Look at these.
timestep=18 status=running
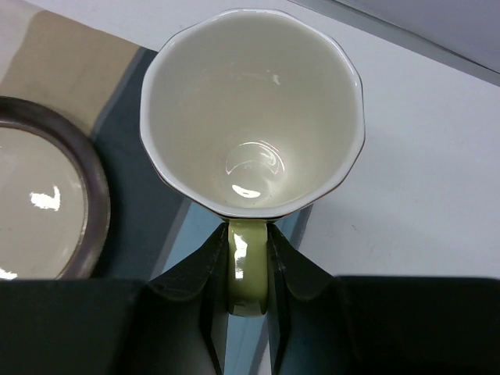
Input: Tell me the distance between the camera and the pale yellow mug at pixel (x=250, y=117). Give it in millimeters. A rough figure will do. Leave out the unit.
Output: 151
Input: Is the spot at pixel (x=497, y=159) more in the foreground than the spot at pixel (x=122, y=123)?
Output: no
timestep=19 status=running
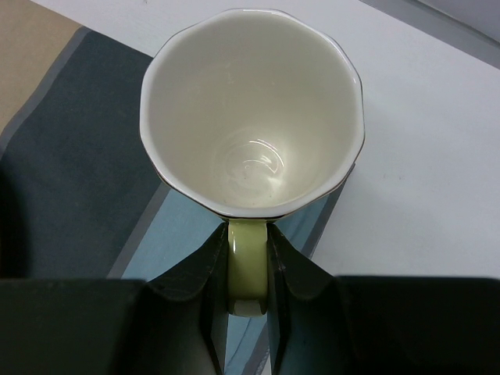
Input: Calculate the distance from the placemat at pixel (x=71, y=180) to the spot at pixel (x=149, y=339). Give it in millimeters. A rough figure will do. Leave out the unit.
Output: 209
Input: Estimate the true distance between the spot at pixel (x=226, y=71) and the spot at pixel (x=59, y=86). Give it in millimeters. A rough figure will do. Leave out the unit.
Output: 162
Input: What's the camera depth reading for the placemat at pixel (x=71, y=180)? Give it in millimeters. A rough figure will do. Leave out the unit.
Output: 215
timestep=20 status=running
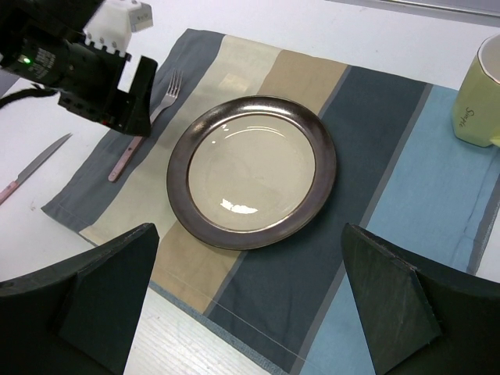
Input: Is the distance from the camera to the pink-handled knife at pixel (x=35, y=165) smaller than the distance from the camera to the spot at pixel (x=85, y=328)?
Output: no
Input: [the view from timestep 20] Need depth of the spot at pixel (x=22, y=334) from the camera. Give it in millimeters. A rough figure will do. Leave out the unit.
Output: 63
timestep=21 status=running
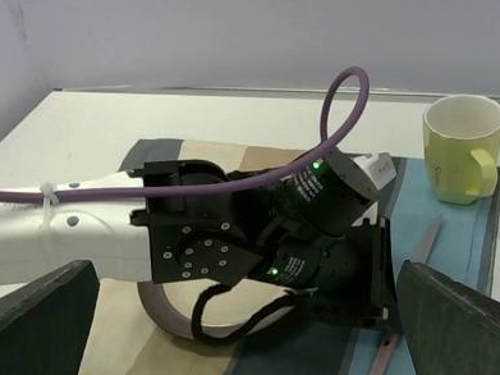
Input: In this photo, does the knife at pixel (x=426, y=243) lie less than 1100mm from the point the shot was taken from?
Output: yes
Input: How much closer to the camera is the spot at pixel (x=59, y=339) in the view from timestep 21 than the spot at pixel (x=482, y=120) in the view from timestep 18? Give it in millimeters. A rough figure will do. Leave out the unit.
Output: 251
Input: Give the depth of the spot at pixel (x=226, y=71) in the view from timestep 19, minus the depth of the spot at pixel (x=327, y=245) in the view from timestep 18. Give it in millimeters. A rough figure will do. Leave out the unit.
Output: -186
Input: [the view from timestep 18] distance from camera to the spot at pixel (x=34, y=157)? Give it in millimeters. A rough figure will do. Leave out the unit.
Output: 287
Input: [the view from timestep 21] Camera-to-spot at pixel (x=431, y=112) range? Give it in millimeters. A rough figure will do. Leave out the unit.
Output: 567
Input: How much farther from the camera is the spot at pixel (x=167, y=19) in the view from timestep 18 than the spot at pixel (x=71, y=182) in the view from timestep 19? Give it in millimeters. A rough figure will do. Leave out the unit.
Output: 136
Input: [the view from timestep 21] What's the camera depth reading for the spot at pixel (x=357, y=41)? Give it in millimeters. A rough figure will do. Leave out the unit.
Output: 779
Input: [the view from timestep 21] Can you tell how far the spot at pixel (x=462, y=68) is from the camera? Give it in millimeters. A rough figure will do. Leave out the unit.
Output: 746
